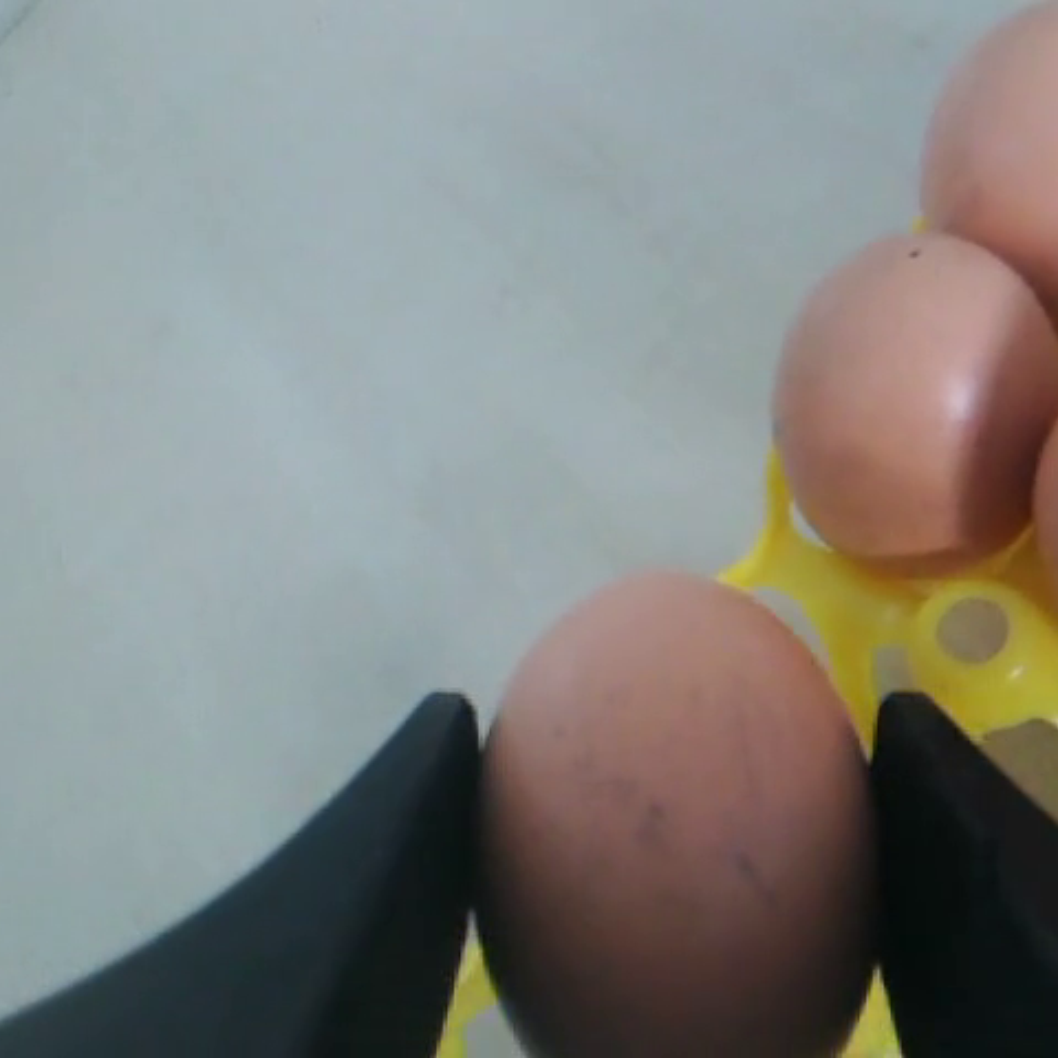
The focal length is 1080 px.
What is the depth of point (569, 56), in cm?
34.6
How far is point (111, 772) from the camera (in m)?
0.29
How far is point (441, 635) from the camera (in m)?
0.26
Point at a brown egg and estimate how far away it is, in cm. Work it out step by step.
Location: (675, 893)
Opposite edges: (481, 814), (869, 814)
Size in pixels = 869 − 481 = 388 px
Physical size ≈ 3.7 cm
Distance from the camera = focal length × physical size / size in pixels = 1080 × 3.7 / 388 = 10.3 cm
